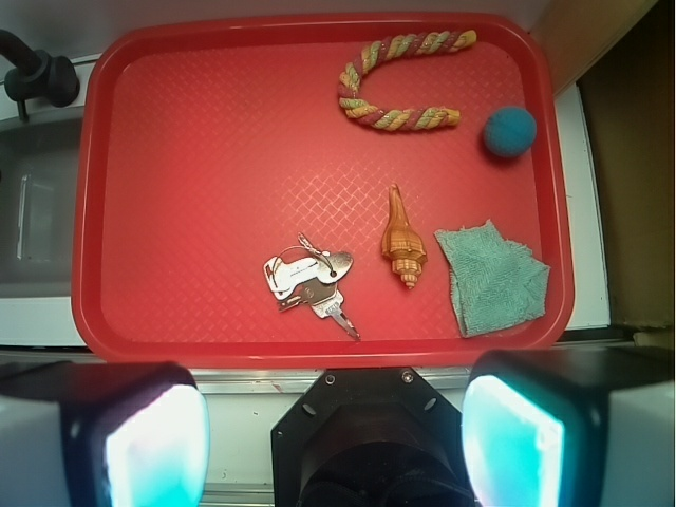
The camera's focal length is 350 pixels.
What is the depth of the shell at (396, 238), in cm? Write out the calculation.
Physical size: about 2.8 cm
Edge pixels: (381, 246), (414, 231)
Apparent size = sqrt((414 - 381)^2 + (246 - 231)^2) = 36 px
Distance = focal length * physical size / apparent size = 350 * 2.8 / 36 = 27.2 cm
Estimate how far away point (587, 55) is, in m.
0.247
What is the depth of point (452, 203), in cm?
29.6
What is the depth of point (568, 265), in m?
0.270
